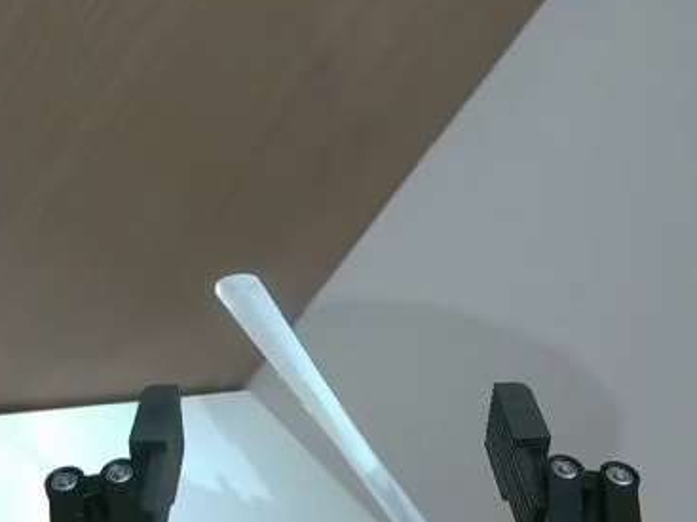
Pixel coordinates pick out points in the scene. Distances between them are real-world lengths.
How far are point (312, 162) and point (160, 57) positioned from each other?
0.219 metres

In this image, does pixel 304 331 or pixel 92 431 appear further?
pixel 304 331

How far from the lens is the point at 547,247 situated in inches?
28.28

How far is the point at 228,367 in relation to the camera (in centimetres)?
76.4

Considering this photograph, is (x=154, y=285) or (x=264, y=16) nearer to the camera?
(x=264, y=16)

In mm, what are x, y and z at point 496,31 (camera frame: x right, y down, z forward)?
(137, -214, 701)

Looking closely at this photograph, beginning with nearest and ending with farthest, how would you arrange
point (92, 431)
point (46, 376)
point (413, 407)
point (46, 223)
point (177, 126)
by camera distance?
point (46, 223) → point (177, 126) → point (46, 376) → point (92, 431) → point (413, 407)

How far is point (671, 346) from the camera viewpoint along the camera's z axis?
0.671 meters

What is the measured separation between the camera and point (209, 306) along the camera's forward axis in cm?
63.6

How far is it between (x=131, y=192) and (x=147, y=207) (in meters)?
0.023

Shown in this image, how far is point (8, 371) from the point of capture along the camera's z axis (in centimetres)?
48.0

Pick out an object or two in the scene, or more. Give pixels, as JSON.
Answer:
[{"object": "straw", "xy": [323, 403]}]

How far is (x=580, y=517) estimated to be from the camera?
0.150 m

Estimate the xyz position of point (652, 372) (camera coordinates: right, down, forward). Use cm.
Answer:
(26.9, 10.0, 67.7)

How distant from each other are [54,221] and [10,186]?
0.147 feet

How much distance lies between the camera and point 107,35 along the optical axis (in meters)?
0.358

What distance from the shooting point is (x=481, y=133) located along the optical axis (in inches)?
29.37

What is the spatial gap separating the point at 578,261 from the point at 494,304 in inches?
3.47
